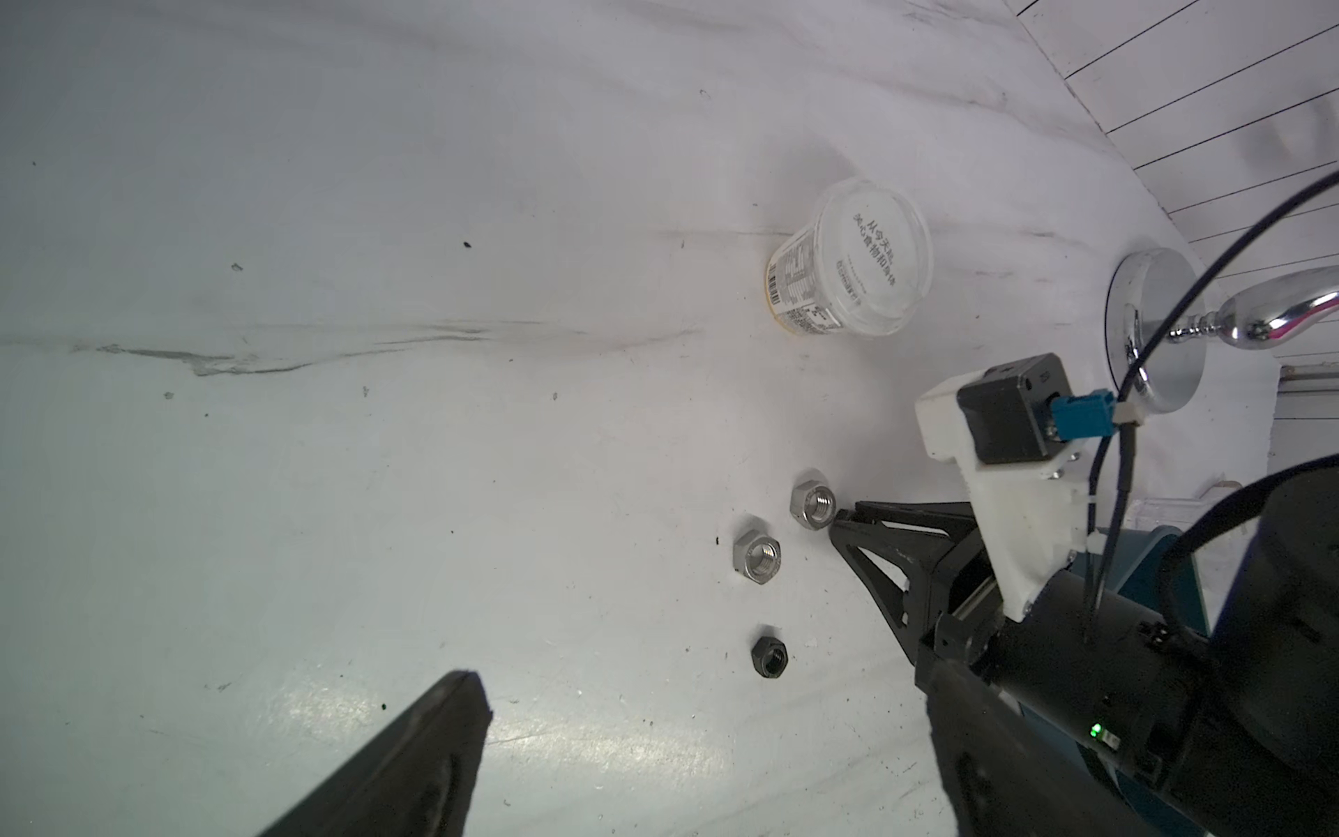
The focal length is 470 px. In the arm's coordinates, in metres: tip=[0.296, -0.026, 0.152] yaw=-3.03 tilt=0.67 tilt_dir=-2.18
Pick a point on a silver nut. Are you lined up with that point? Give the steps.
Silver nut: at (755, 547)
Where the gripper would land if lowered vertically: (553, 543)
Offset right in the picture ≈ 0.108 m
Offset up in the picture ≈ -0.013 m
Picture right, in the arm's axes = (cos(yaw), sin(yaw)) = (cos(-3.03), sin(-3.03)) = (-0.994, -0.111)
Picture up, in the arm's axes = (-sin(yaw), cos(yaw)) = (0.111, -0.994)
Move = offset right * picture right + offset up * picture up = 0.108 * (-0.994, -0.111) + (-0.013) * (0.111, -0.994) = (-0.109, 0.001) m
Goal = tip + move = (0.296, -0.026) + (-0.109, 0.001) = (0.187, -0.025) m
Distance to move = sqrt((-0.109)^2 + 0.001^2) = 0.109 m
Lined up (within 0.02 m)? 0.109 >= 0.02, so no
